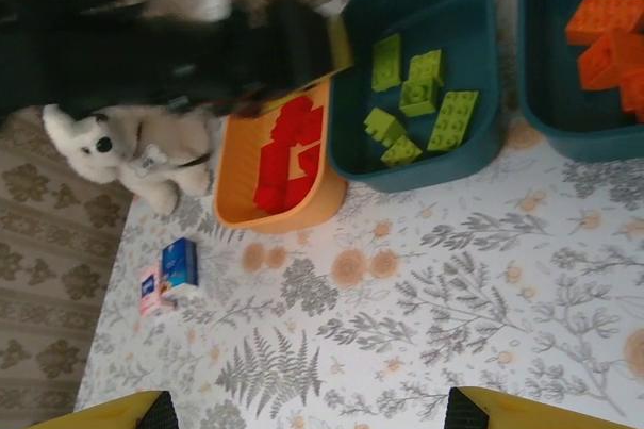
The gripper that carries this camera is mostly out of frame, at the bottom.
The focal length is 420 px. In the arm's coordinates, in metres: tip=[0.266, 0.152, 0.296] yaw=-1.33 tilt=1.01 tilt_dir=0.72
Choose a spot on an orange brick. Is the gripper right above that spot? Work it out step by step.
Orange brick: pixel (616, 53)
Going straight down, the gripper lands at: (541, 419)
Offset right in the image: about 0.115 m
Offset up in the image: about 0.253 m
Image right, in the arm's axes = (cos(yaw), sin(yaw)) = (cos(-1.33), sin(-1.33)) = (0.238, -0.971)
Image up, in the arm's axes = (-sin(yaw), cos(yaw)) = (0.971, 0.238)
Move = offset right * image right + offset up * image up = 0.115 * (0.238, -0.971) + 0.253 * (0.971, 0.238) = (0.273, -0.051) m
New position = tip + move = (0.266, 0.152) + (0.273, -0.051) = (0.539, 0.101) m
Length of the move = sqrt(0.273^2 + (-0.051)^2) = 0.278 m
Lined up (within 0.02 m)? 0.278 >= 0.02, so no
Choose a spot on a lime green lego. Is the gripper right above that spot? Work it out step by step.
Lime green lego: pixel (456, 112)
Going straight down, the gripper lands at: (541, 419)
Offset right in the image: about -0.011 m
Offset up in the image: about 0.275 m
Image right, in the arm's axes = (cos(yaw), sin(yaw)) = (cos(-1.33), sin(-1.33)) = (0.238, -0.971)
Image up, in the arm's axes = (-sin(yaw), cos(yaw)) = (0.971, 0.238)
Move = offset right * image right + offset up * image up = -0.011 * (0.238, -0.971) + 0.275 * (0.971, 0.238) = (0.264, 0.076) m
New position = tip + move = (0.266, 0.152) + (0.264, 0.076) = (0.530, 0.228) m
Length of the move = sqrt(0.264^2 + 0.076^2) = 0.275 m
Lined up (within 0.02 m)? 0.275 >= 0.02, so no
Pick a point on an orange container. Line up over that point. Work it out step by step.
Orange container: pixel (235, 210)
Going straight down, the gripper lands at: (541, 419)
Offset right in the image: about -0.275 m
Offset up in the image: about 0.245 m
Image right, in the arm's axes = (cos(yaw), sin(yaw)) = (cos(-1.33), sin(-1.33)) = (0.238, -0.971)
Image up, in the arm's axes = (-sin(yaw), cos(yaw)) = (0.971, 0.238)
Move = offset right * image right + offset up * image up = -0.275 * (0.238, -0.971) + 0.245 * (0.971, 0.238) = (0.172, 0.325) m
New position = tip + move = (0.266, 0.152) + (0.172, 0.325) = (0.438, 0.477) m
Length of the move = sqrt(0.172^2 + 0.325^2) = 0.368 m
Already lined up (within 0.02 m)? 0.368 >= 0.02, so no
